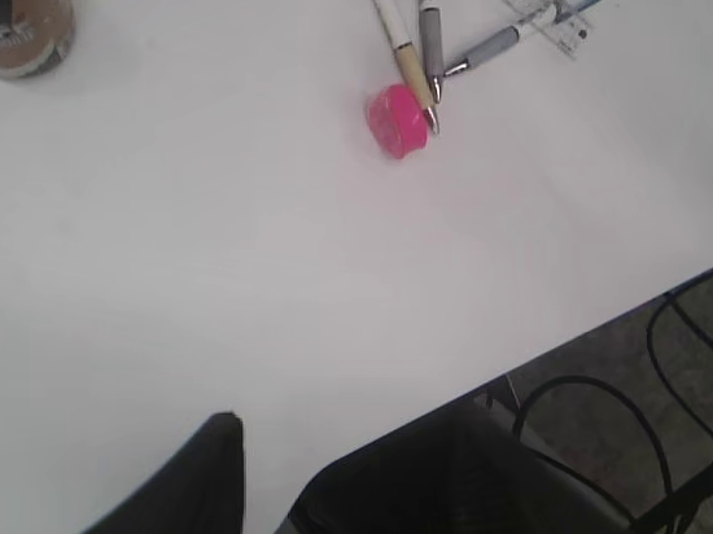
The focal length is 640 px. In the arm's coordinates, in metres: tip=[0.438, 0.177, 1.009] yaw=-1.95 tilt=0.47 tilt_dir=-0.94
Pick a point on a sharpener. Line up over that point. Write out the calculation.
Sharpener: pixel (396, 121)
Where the gripper would land: (232, 353)
Gap right in the picture ≈ 0.085 m
Gap up in the picture ≈ 0.131 m
Picture right, in the arm's axes = (cos(yaw), sin(yaw)) = (cos(-1.95), sin(-1.95)) = (-0.370, -0.929)
Picture up, in the arm's axes = (-sin(yaw), cos(yaw)) = (0.929, -0.370)
Move = gap right × picture right + gap up × picture up = 0.085 × (-0.370, -0.929) + 0.131 × (0.929, -0.370) = (0.090, -0.127) m
Target = tip + move = (0.438, 0.177) + (0.090, -0.127) = (0.528, 0.050) m
Distance to move = √(0.090² + (-0.127)²) = 0.156 m
Lined up to begin with (within 0.02 m)? 0.156 ≥ 0.02, so no
